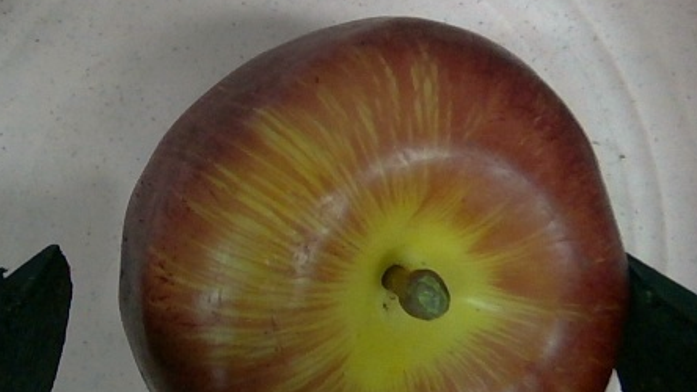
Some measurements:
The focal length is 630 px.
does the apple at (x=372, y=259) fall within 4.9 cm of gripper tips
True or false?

True.

